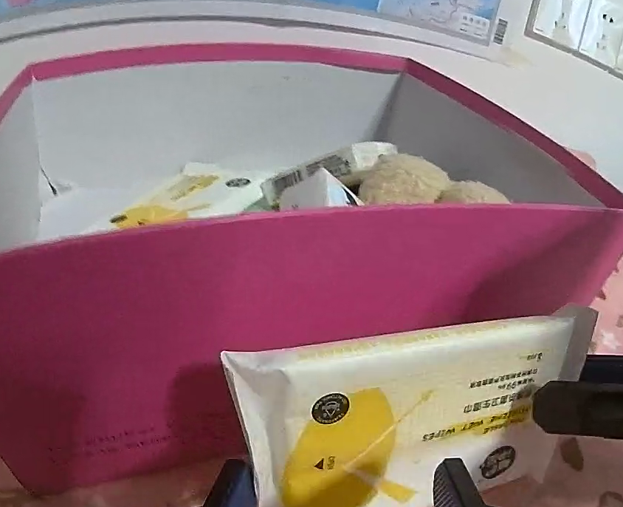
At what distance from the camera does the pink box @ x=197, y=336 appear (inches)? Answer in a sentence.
The distance between the lens and the pink box @ x=197, y=336 is 4.6 in.
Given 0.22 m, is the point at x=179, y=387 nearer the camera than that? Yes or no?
Yes.
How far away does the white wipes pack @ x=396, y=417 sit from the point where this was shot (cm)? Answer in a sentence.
Looking through the camera, the white wipes pack @ x=396, y=417 is about 10.1 cm away.
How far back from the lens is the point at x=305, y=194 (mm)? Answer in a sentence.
Looking through the camera, the point at x=305, y=194 is about 157 mm away.
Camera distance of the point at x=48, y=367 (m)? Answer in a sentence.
The camera is separated from the point at x=48, y=367 by 0.100 m.
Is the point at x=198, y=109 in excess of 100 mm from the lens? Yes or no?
Yes.
